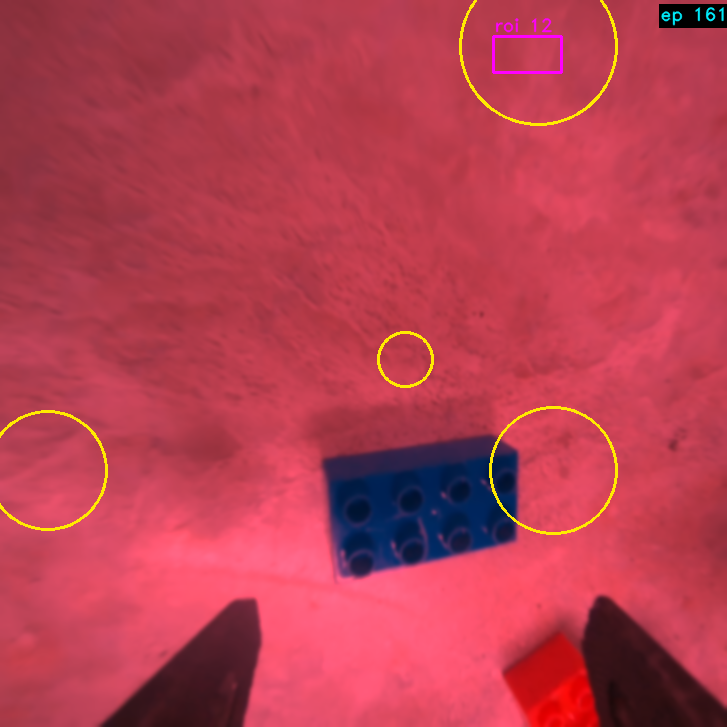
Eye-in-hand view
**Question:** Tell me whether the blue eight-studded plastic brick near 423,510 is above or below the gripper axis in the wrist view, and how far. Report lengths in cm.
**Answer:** up 0.2 cm

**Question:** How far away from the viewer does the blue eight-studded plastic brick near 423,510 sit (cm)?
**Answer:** 12.0 cm

